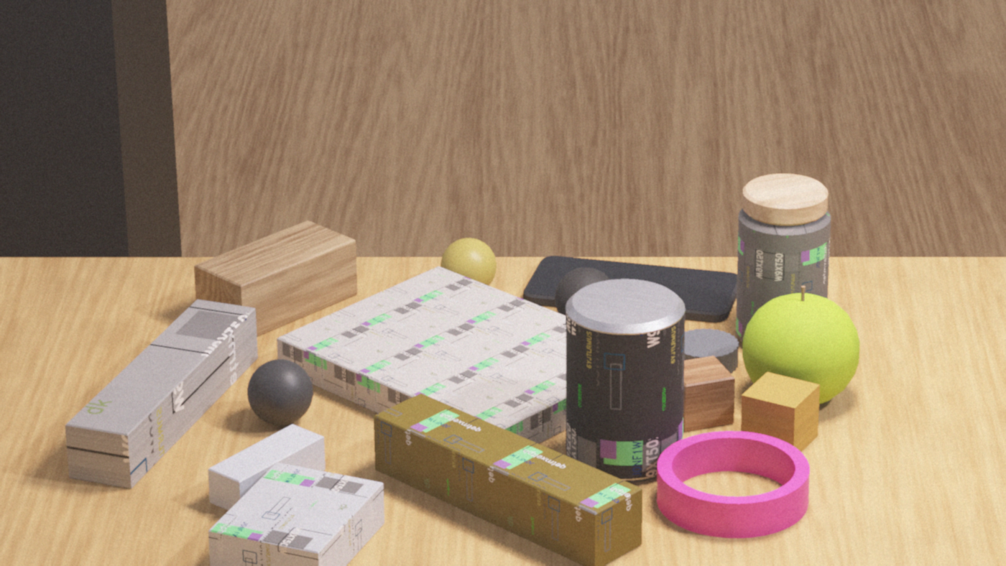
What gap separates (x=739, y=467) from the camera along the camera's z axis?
1909 millimetres

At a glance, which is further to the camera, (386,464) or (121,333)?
(121,333)

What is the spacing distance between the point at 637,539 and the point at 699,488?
8.5 cm

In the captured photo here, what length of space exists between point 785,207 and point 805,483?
234mm

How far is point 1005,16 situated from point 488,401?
2.87 metres

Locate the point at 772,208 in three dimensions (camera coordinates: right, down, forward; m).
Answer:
(0.178, -0.049, 2.010)

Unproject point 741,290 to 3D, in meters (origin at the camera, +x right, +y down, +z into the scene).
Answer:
(0.161, 0.005, 2.051)

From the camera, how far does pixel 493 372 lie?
6.514 feet

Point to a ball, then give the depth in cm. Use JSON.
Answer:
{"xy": [471, 260], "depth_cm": 212.8}

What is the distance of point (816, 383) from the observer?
1.96 meters

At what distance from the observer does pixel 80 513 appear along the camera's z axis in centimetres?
187.0

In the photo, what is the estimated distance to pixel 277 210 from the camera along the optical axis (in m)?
4.02

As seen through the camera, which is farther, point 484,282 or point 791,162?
point 791,162

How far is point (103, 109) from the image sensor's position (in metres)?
3.16

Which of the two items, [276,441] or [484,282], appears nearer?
[276,441]

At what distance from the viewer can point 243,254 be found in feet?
6.93

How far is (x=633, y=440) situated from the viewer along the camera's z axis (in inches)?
74.07

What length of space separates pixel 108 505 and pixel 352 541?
0.17 meters
